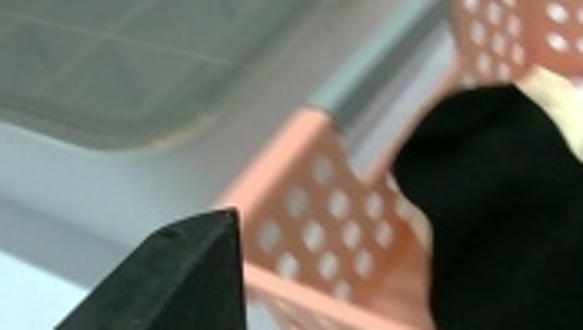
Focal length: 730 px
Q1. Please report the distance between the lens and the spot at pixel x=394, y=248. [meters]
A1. About 0.280 m.

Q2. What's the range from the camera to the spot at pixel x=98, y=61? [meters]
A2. About 0.355 m.

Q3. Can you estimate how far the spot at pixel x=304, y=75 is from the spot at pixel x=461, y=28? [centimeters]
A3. About 6.5 cm.

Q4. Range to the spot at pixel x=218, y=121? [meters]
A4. About 0.261 m.

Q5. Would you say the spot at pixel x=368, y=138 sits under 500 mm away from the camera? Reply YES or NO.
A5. YES.

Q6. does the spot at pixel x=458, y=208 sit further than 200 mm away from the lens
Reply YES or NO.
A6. YES.

